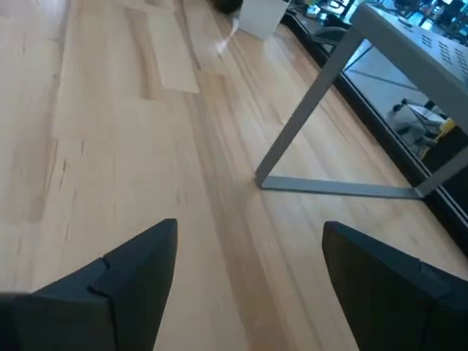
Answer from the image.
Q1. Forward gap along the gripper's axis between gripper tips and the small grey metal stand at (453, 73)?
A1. 1.9 in

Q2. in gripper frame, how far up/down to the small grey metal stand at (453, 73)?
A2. 2.0 in up

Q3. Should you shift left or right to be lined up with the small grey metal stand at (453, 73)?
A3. right

